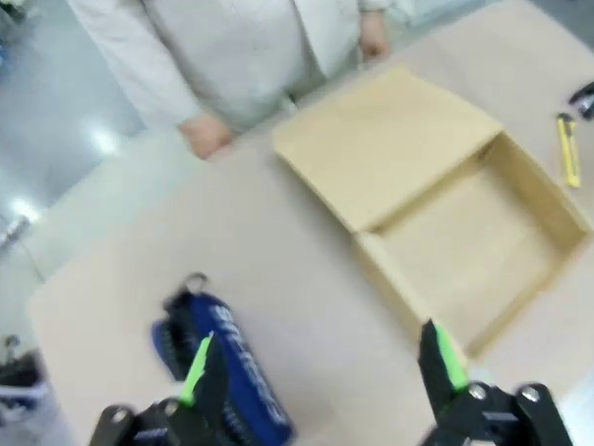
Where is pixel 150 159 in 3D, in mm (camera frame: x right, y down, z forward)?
(-735, -324, 1677)

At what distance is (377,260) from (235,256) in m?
0.197

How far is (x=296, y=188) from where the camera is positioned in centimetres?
49.4

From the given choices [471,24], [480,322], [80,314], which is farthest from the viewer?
[471,24]

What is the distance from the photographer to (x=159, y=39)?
45.8 centimetres

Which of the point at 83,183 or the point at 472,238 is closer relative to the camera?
the point at 472,238

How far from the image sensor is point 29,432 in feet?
3.874

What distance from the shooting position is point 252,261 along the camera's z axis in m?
0.460

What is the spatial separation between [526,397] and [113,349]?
48.7cm

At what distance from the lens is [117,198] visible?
1.609m

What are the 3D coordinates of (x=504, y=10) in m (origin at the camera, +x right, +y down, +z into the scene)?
(0.475, -0.487, 0.612)

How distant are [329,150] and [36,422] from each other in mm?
1849

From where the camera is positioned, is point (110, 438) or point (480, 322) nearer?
point (110, 438)

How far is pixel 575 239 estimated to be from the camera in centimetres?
36.3

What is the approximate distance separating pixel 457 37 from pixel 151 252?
666 millimetres

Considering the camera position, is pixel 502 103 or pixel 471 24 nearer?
pixel 502 103

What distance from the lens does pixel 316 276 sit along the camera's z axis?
1.460 ft

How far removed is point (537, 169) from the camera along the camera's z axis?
0.382 metres

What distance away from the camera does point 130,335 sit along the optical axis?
1.420 ft

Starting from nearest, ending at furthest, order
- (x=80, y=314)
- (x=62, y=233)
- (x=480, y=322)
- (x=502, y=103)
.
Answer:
1. (x=480, y=322)
2. (x=80, y=314)
3. (x=502, y=103)
4. (x=62, y=233)

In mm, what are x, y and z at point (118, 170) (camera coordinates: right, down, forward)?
(-922, -272, 1676)

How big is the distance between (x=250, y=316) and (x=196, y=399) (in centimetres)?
33.3

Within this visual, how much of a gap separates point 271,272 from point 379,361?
17.5 centimetres
